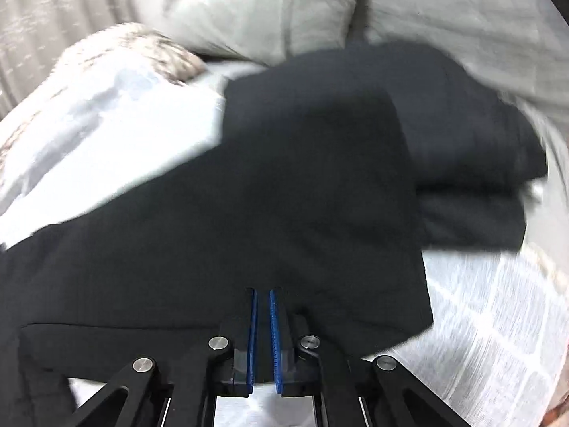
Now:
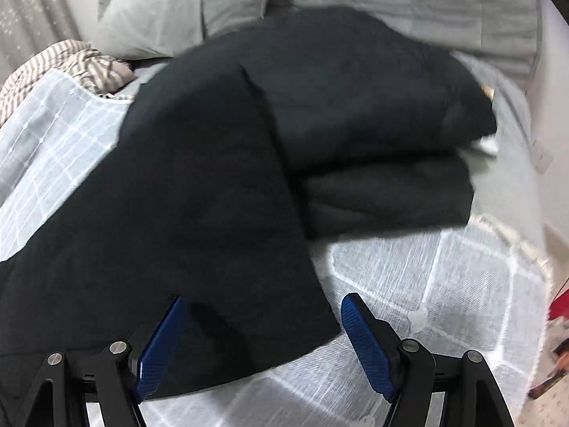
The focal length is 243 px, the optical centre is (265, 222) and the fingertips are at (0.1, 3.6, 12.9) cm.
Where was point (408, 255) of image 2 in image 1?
[477, 271]
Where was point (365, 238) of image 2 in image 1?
[448, 250]
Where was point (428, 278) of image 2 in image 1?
[491, 291]
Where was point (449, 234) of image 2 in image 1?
[506, 258]
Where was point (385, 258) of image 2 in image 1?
[461, 270]
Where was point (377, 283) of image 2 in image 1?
[456, 289]
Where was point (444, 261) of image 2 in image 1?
[502, 279]
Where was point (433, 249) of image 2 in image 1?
[495, 268]
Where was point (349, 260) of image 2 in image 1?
[437, 267]
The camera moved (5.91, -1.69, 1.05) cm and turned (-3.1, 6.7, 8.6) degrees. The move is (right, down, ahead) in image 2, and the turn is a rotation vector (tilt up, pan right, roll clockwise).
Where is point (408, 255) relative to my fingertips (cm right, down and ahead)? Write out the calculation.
Same point in image 1: (477, 271)
Lens distortion: large, but it mostly cancels out here
Corrected for the turn = (477, 271) rotated by (3.1, -6.7, -8.6) degrees = (434, 227)
Disparity in y = 227 - 255 = -28 px
Pixels from centre = 227 - 222 = 5 px
Depth = (focal length * move down - pixels from centre * move ahead) / disparity = (243 * (-1.69) - 5 * 1.05) / (-28) = (-410.67 - 5.25) / (-28) = -415.92 / (-28) = 14.9 cm
Right of the camera ~ 10.1 cm
Down from the camera ~ 2.3 cm
From the fingertips = (right, down, depth) - fingertips = (10.1, 2.3, 14.9) - (0.1, 3.6, 12.9) = (10.0, -1.3, 2.0) cm
Is that point where the fingertips would close? no
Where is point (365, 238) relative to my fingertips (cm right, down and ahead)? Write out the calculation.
Same point in image 1: (448, 250)
Lens distortion: too large to triangulate
Depth by eye ~ 15.6 cm
Right of the camera ~ 6.8 cm
Down from the camera ~ 1.1 cm
From the fingertips = (right, down, depth) - fingertips = (6.8, 1.1, 15.6) - (0.1, 3.6, 12.9) = (6.7, -2.5, 2.7) cm
Is that point where the fingertips would close? no
